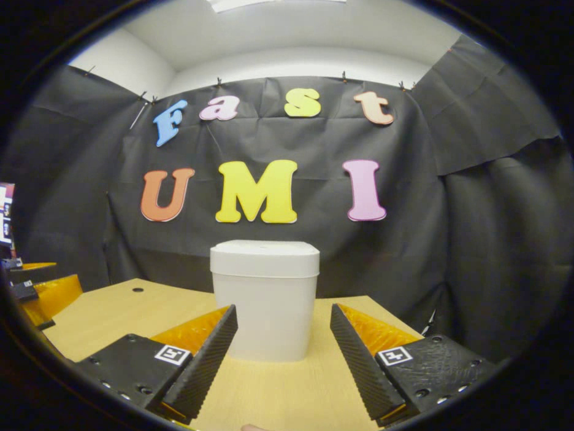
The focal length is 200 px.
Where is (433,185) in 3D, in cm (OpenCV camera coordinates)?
(70.0, -17.2, 73.5)

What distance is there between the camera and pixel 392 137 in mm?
779

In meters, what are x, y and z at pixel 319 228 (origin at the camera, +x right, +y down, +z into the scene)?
(0.131, 0.060, 0.786)

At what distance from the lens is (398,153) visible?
768mm

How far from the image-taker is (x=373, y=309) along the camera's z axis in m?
0.594

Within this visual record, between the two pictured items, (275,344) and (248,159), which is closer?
(275,344)

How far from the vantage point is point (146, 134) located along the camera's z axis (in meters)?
0.876

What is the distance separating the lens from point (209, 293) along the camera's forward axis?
77.0cm

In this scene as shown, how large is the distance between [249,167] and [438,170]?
92.0 centimetres

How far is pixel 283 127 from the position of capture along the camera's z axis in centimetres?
87.5

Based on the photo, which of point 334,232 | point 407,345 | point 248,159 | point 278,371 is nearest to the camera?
point 407,345

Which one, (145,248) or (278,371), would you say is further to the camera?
(145,248)

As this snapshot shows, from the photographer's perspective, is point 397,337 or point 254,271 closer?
point 397,337

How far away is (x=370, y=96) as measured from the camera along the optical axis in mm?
826

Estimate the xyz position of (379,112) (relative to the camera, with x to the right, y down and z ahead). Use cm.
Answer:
(48.7, -62.6, 81.0)

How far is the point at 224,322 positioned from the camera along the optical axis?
110mm

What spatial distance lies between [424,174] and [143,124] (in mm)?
1668

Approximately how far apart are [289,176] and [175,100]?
1016 mm

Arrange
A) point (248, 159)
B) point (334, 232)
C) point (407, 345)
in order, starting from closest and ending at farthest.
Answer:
1. point (407, 345)
2. point (334, 232)
3. point (248, 159)

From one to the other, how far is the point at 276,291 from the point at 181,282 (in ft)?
2.326

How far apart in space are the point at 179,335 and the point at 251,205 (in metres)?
0.758

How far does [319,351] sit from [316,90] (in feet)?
4.272

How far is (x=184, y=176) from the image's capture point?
859 mm
